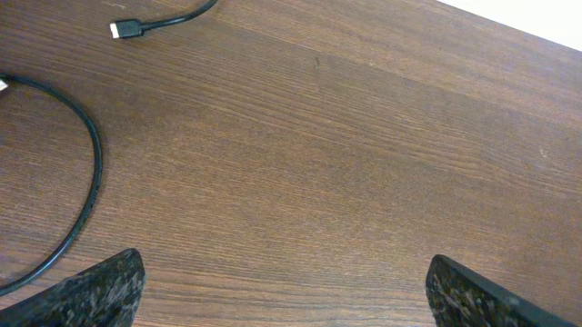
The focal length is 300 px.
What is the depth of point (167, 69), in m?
0.28
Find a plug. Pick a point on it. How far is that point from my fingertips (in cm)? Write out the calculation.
Where the fingertips would meet: pixel (288, 268), depth ≈ 9.5 cm
Plug: pixel (125, 28), depth ≈ 27.1 cm
Forward = object depth − fingertip depth = 27.1 − 9.5 = 17.6 cm
Right of the fingertips ≈ -15.3 cm
Down from the fingertips ≈ -16.0 cm
Straight-line distance = √(forward² + right² + down²) = √(17.6² + (-15.3)² + (-16.0)²) = 28.3 cm
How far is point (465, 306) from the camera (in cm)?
7.8
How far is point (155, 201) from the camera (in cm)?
23.8
